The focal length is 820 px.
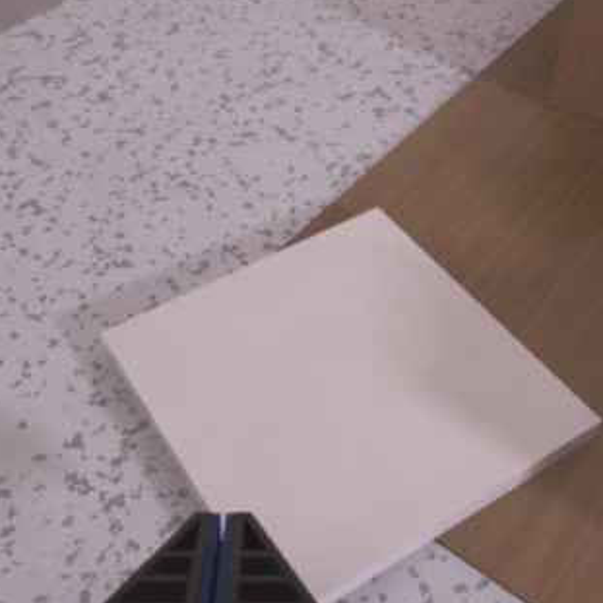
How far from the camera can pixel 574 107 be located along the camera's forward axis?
0.875ft

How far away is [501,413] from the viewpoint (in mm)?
184

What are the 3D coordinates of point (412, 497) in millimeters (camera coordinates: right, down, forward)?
(23, 41, 170)

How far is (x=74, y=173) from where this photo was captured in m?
0.252

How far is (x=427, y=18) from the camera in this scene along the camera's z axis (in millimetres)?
311

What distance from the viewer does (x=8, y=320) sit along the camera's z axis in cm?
21.2

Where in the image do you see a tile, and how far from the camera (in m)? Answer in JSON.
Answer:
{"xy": [346, 400], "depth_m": 0.186}

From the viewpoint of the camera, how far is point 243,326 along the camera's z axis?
0.659 ft

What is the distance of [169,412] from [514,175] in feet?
0.426

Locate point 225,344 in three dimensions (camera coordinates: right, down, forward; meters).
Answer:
(-0.018, 0.010, 0.197)

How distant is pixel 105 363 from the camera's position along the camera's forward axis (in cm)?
20.3

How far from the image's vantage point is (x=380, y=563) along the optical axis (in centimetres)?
16.3
